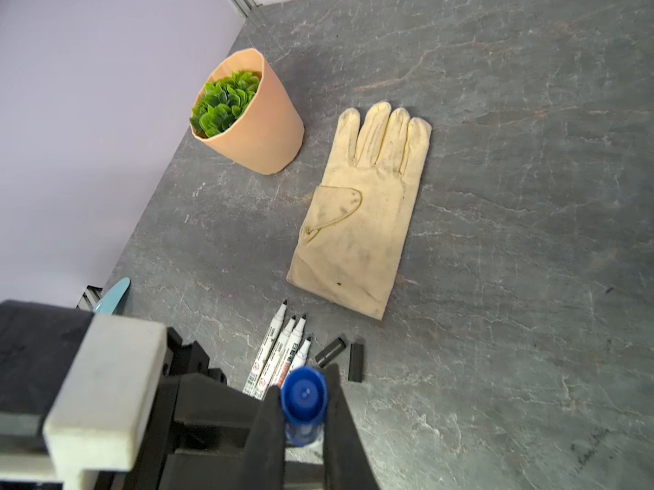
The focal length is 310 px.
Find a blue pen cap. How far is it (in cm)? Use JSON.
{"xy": [303, 394], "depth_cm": 8.4}
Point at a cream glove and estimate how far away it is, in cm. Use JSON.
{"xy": [352, 234], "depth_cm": 37.4}
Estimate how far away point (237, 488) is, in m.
0.058
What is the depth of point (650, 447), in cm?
20.4
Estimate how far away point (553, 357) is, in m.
0.244
